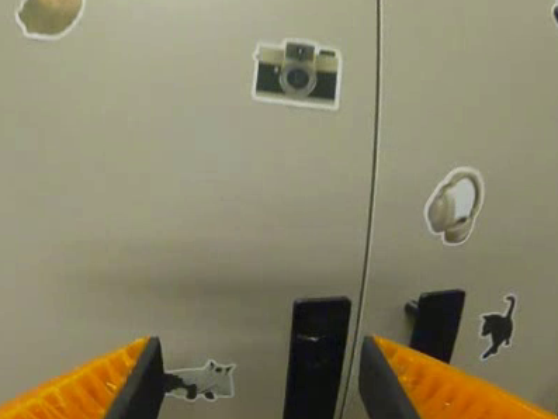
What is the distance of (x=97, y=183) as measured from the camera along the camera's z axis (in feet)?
0.69

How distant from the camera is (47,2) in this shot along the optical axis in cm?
18.7

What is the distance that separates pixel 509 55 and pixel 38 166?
29.4 cm

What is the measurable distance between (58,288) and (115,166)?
0.08 m

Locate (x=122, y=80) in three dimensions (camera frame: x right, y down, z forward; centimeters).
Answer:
(-7.8, -7.1, 20.3)

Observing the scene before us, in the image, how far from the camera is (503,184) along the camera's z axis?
10.45 inches

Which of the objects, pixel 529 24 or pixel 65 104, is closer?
pixel 65 104

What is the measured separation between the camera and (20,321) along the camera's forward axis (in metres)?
0.21

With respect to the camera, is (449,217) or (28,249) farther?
(449,217)

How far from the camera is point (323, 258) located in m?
0.24

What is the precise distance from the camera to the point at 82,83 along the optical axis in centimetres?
19.9

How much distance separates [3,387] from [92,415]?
172 millimetres

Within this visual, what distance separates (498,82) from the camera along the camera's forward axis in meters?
0.25

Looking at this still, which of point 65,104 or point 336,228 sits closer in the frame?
point 65,104

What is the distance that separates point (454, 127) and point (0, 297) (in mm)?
282

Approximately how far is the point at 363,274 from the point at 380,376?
0.381 ft

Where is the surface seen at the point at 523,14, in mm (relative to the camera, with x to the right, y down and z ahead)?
(174, -146, 250)

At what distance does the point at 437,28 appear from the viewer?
23.7 centimetres

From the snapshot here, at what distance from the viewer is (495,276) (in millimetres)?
277

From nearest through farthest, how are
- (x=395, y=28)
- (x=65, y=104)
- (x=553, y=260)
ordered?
(x=65, y=104) → (x=395, y=28) → (x=553, y=260)

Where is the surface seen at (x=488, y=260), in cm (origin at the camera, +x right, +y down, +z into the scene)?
(13.8, 4.2, 27.3)

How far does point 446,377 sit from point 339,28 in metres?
0.20

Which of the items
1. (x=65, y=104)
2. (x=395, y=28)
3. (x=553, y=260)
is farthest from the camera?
(x=553, y=260)
